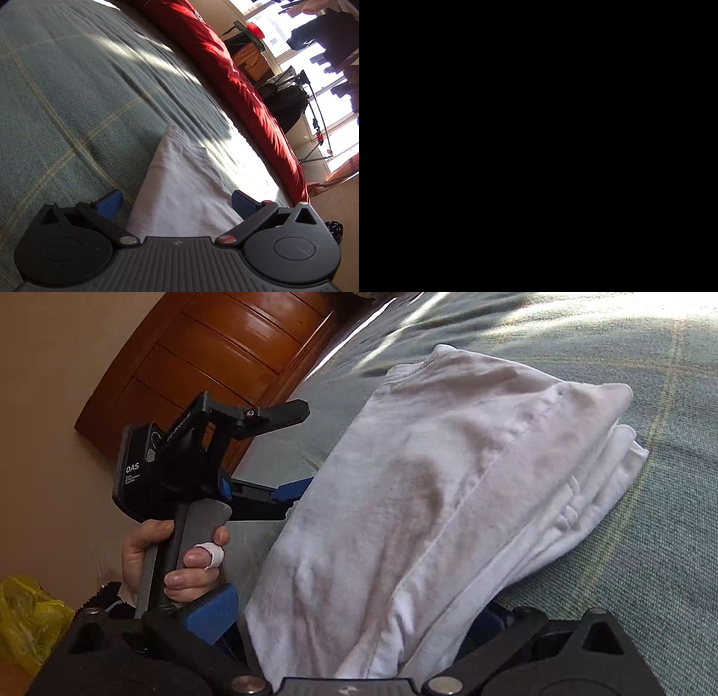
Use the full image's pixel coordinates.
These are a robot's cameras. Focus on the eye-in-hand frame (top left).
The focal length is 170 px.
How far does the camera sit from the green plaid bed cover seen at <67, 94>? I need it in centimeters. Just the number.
14.8
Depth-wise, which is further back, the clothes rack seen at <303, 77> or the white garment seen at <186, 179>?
clothes rack
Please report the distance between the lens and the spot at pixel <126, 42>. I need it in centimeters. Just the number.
29.6
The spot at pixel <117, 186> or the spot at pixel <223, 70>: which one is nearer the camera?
spot at pixel <117, 186>
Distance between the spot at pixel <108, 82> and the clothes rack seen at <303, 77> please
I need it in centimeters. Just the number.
199.1
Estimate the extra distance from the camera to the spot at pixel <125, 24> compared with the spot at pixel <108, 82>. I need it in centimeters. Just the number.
13.8
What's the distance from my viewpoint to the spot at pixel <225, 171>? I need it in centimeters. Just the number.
34.8
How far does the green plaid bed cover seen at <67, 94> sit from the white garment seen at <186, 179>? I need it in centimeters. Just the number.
17.6
